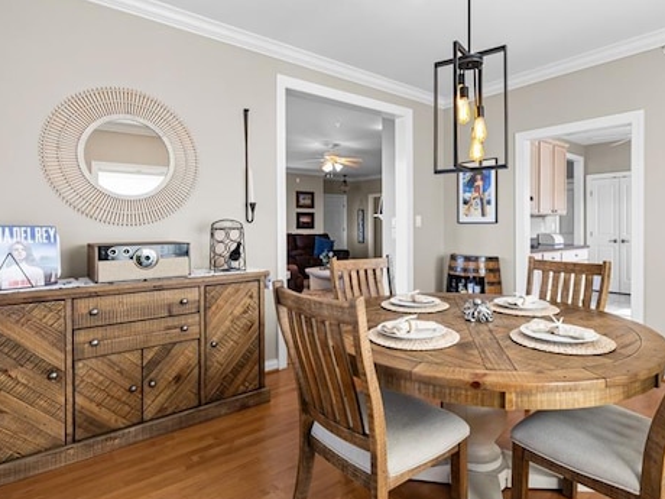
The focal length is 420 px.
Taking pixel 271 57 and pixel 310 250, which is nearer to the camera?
pixel 271 57

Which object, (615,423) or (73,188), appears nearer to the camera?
(615,423)

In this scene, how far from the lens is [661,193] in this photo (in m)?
2.80

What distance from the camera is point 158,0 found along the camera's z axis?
2593 mm

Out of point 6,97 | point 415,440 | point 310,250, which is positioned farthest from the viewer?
point 310,250

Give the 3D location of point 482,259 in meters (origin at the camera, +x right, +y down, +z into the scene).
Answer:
(1.44, 0.09, 3.94)

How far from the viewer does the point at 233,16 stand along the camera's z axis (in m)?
2.75

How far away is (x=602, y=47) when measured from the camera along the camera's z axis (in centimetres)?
292

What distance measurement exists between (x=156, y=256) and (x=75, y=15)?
1.43m

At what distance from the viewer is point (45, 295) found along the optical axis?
2053 millimetres

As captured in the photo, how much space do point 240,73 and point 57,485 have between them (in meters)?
2.54

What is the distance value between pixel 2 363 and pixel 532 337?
2.16 metres

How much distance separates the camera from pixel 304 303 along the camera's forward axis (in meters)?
1.29

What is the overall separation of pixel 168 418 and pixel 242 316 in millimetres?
639

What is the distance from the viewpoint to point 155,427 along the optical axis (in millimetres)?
2346

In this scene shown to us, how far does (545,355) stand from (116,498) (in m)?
1.78

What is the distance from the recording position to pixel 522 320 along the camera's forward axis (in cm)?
176

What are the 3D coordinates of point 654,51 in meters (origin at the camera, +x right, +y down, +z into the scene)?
(2.30, -1.41, 2.75)

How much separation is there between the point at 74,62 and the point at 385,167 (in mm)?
2906

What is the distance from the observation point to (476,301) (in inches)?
78.3

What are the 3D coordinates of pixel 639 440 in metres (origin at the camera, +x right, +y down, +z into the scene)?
(0.96, 0.59, 1.27)

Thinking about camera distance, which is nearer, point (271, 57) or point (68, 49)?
point (68, 49)

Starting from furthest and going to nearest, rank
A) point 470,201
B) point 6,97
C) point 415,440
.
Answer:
point 470,201
point 6,97
point 415,440
